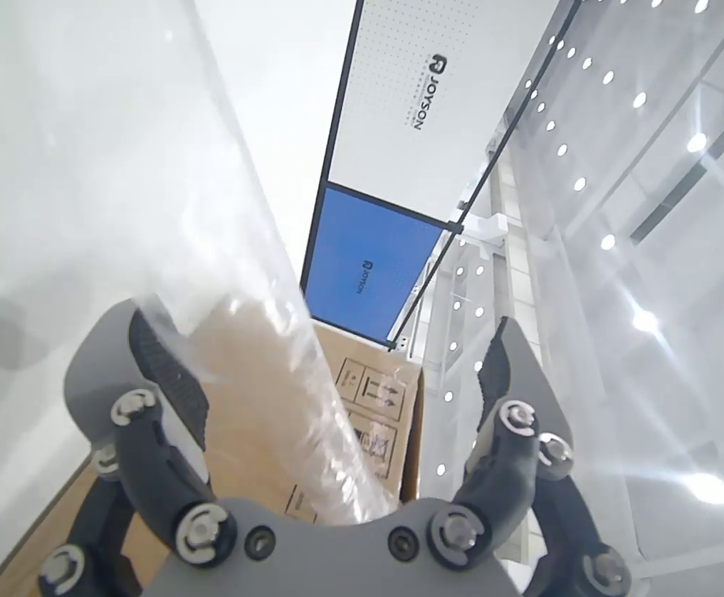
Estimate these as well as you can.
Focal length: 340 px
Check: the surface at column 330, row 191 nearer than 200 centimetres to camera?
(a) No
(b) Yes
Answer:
(a)
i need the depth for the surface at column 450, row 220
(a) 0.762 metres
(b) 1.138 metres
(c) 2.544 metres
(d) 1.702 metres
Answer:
(c)
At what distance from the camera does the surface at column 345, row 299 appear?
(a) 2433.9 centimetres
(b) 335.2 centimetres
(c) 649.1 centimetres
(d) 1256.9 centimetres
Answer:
(b)
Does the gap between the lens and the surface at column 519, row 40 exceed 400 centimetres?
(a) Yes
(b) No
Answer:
(b)
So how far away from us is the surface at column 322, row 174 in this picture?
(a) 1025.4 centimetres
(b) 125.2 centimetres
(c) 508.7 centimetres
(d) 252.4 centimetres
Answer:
(d)
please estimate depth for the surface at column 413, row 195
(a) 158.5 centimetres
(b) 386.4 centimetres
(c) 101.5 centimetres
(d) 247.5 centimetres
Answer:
(d)
